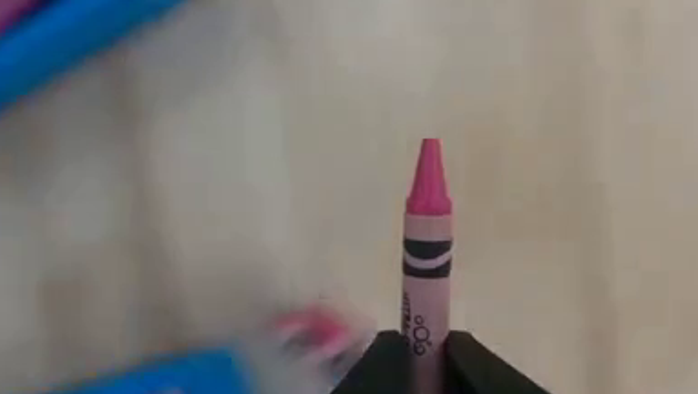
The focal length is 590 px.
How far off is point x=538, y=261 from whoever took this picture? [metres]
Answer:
As far as I can tell, point x=538, y=261 is 0.178 meters from the camera.
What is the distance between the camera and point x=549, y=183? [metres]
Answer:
The distance between the lens and point x=549, y=183 is 0.175 meters.
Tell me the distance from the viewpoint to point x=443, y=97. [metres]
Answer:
Point x=443, y=97 is at a depth of 0.176 meters.
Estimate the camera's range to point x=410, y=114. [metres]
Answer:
The camera's distance to point x=410, y=114 comes out to 0.177 meters.
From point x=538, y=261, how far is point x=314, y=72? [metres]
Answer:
Going straight from point x=538, y=261 to point x=314, y=72 covers 0.089 meters.
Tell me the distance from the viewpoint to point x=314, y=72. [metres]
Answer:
Seen from the camera, point x=314, y=72 lies at a depth of 0.179 meters.
